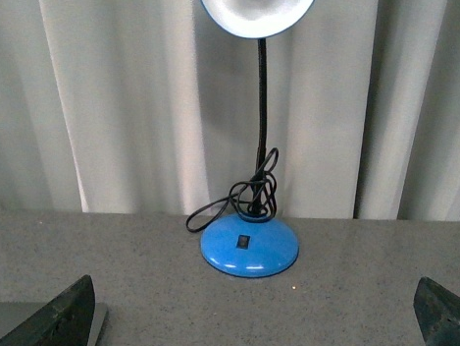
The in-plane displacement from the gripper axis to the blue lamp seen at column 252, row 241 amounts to 4 centimetres to the right and 24 centimetres down.
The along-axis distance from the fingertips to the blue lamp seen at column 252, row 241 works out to 35 centimetres.
